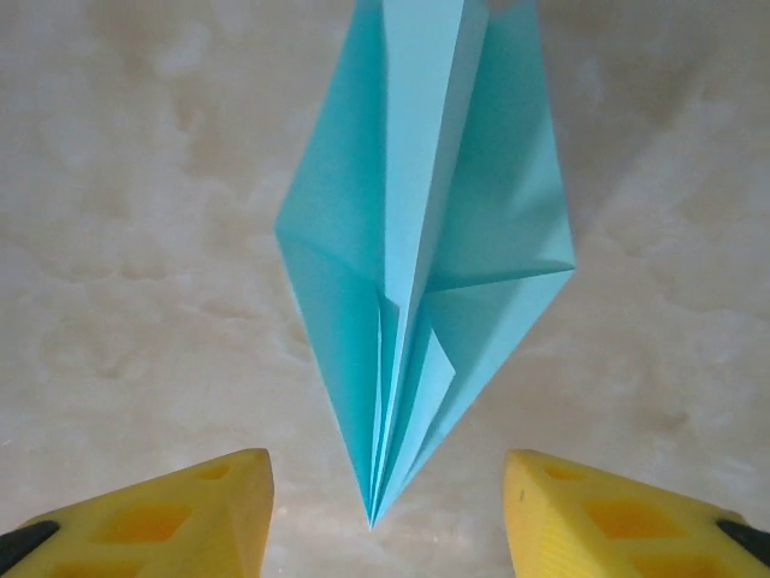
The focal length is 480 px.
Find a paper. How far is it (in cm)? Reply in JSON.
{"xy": [424, 225], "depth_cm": 14.7}
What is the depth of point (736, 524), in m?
0.06
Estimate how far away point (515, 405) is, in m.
0.19
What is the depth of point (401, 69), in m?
0.15
